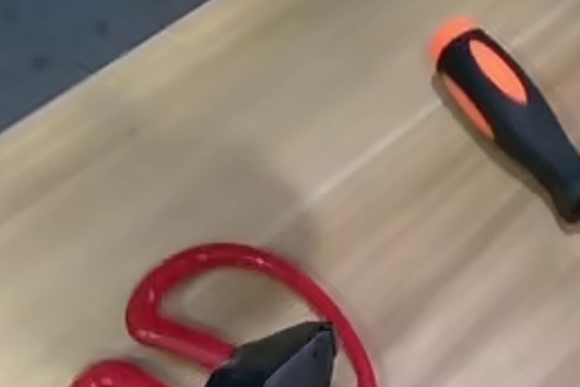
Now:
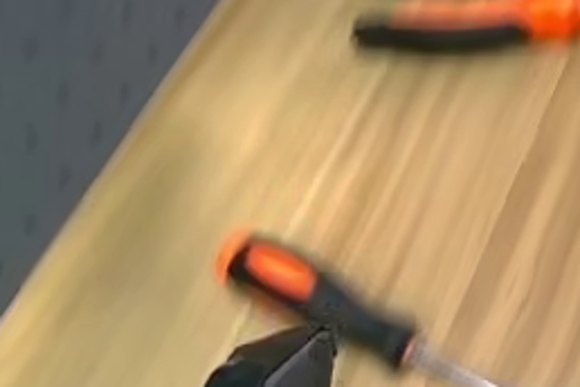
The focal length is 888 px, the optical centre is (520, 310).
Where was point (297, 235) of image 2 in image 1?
[521, 50]
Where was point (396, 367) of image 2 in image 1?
[571, 219]
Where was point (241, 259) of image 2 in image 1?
[456, 50]
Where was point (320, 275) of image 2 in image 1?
[530, 96]
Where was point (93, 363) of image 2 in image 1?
[267, 88]
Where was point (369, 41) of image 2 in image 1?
out of view
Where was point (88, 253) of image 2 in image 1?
out of view
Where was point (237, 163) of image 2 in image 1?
out of view
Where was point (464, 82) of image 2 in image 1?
out of view
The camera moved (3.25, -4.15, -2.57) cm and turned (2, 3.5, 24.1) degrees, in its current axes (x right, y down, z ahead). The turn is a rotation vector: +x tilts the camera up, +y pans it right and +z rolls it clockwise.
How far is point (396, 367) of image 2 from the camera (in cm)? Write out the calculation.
Match in image 1: (571, 219)
Lens distortion: small
Without the rotation = (571, 219) rotated by (-2, -3.5, -24.1) degrees = (483, 248)
Parallax in y = 248 − 367 = -119 px
Pixels from centre = 248 − 310 = -62 px
Depth = (focal length × move down − pixels from centre × move ahead) ÷ parallax = (888 × (-4.15) − (-62) × (-2.57)) ÷ (-119) = (-3685.2 − 159.34) ÷ (-119) = -3844.54 ÷ (-119) = 32.3 cm
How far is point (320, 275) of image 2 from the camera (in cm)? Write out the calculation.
Match in image 1: (530, 96)
Lens distortion: small
Without the rotation = (530, 96) rotated by (-2, -3.5, -24.1) degrees = (396, 153)
Parallax in y = 153 − 275 = -122 px
Pixels from centre = 153 − 310 = -157 px
Depth = (focal length × move down − pixels from centre × move ahead) ÷ parallax = (888 × (-4.15) − (-157) × (-2.57)) ÷ (-122) = (-3685.2 − 403.49) ÷ (-122) = -4088.69 ÷ (-122) = 33.5 cm
